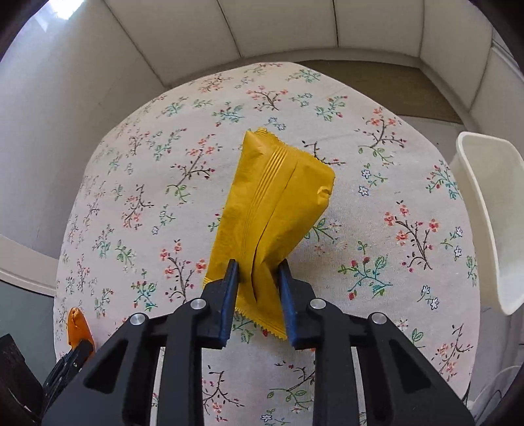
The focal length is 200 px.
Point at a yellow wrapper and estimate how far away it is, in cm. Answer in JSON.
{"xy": [272, 203], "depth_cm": 10.2}
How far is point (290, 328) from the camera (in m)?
0.069
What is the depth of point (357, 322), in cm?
6.8
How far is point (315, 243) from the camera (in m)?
0.146
